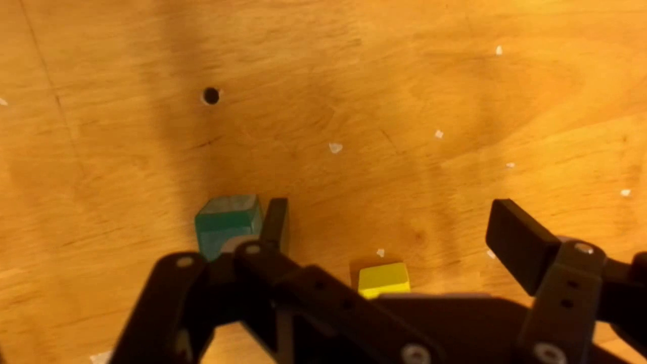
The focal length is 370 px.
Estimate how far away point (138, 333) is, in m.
0.08
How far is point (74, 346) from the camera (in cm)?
22.3
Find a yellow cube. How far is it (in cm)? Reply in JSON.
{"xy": [382, 278], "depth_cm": 22.0}
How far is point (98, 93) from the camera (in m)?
0.20
